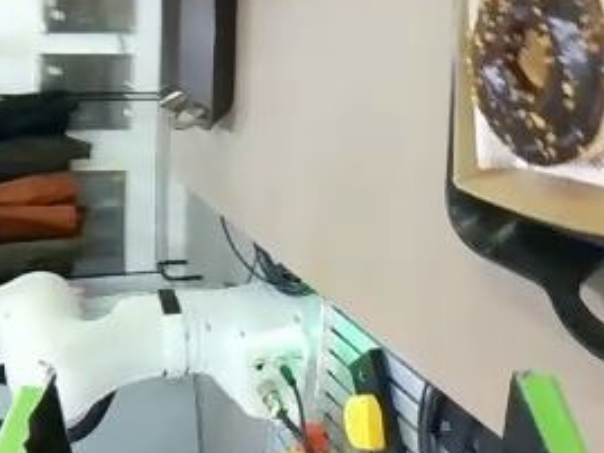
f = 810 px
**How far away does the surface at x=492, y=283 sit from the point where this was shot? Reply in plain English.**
The camera sees the surface at x=492, y=283 at a depth of 0.446 meters.

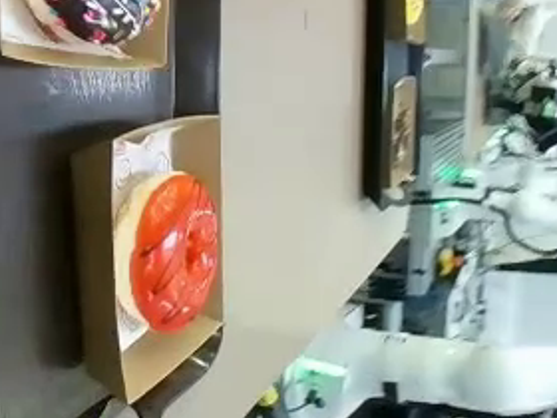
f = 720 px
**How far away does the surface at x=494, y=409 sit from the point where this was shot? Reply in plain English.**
The camera sees the surface at x=494, y=409 at a depth of 1.068 meters.

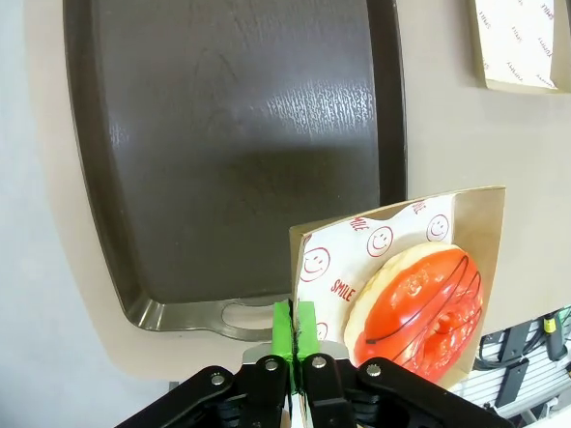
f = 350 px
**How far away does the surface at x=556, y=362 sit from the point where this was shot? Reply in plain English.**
The camera sees the surface at x=556, y=362 at a depth of 0.653 meters.

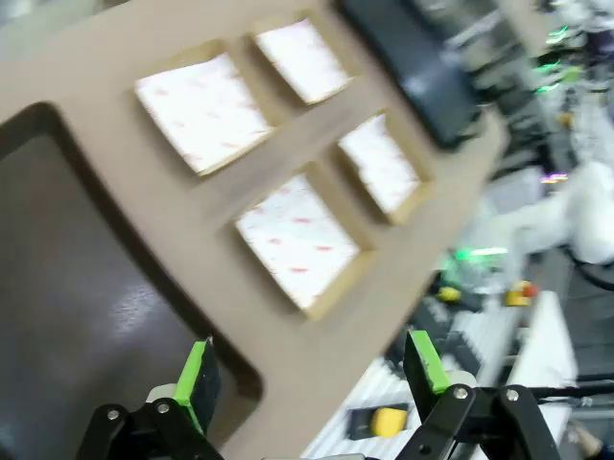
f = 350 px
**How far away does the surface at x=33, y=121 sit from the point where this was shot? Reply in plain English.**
The camera sees the surface at x=33, y=121 at a depth of 0.263 meters.

